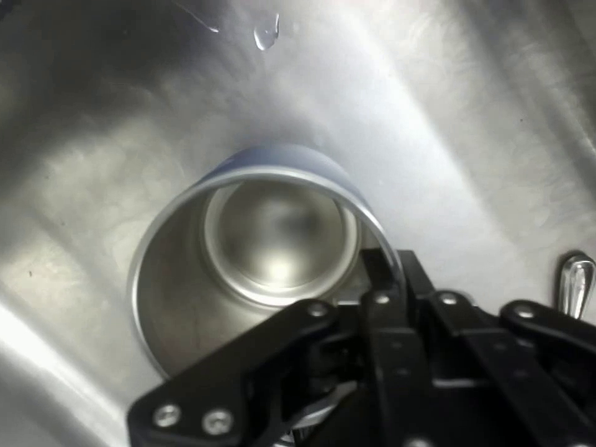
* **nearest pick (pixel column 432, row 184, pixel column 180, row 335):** Pixel column 180, row 335
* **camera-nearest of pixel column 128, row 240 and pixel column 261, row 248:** Pixel column 261, row 248
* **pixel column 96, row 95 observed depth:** 26.5 cm
